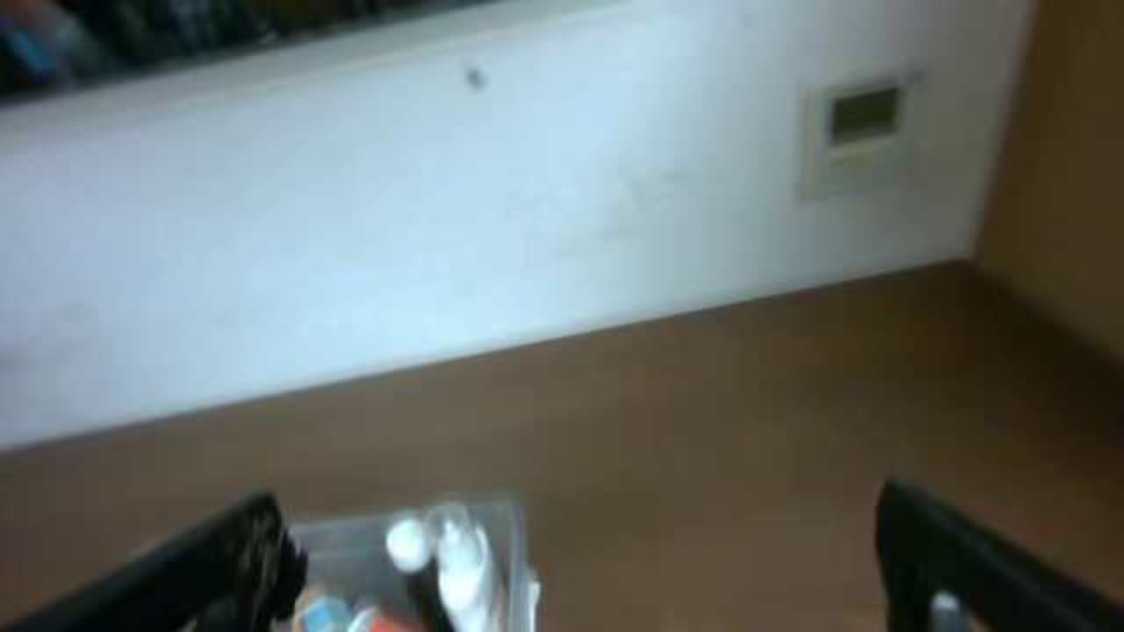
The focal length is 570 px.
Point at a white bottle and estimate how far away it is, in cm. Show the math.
Location: (469, 585)
Edge pixels: (440, 573), (493, 564)
Apparent size = sqrt((493 - 440)**2 + (573 - 564)**2) = 54 px
Real size ~ 3.6 cm
Depth = focal length * real size / apparent size = 570 * 3.6 / 54 = 38.0 cm
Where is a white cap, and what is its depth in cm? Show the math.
Location: (408, 541)
Edge pixels: (399, 518), (416, 571)
Apparent size = sqrt((416 - 399)**2 + (571 - 518)**2) = 56 px
Real size ~ 3.9 cm
Depth = focal length * real size / apparent size = 570 * 3.9 / 56 = 39.7 cm
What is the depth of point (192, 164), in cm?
60.4
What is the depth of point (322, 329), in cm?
73.1
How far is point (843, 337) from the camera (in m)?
0.662
